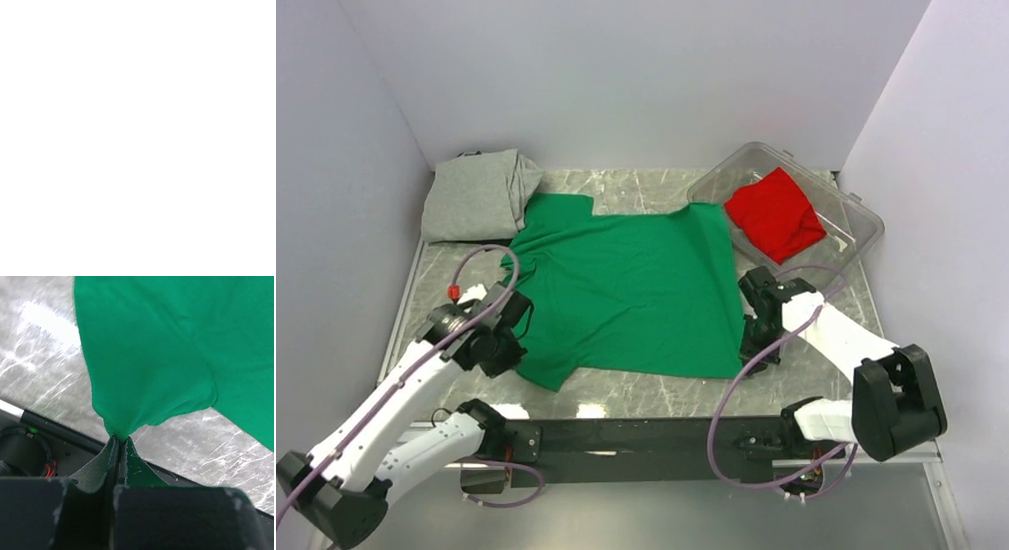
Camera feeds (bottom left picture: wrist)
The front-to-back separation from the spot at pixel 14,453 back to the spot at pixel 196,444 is 3 in.
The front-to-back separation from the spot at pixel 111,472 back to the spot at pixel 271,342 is 6 in.
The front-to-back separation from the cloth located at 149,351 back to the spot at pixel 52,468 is 2 in.
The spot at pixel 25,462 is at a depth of 9 in.
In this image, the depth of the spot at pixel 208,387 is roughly 10 in.
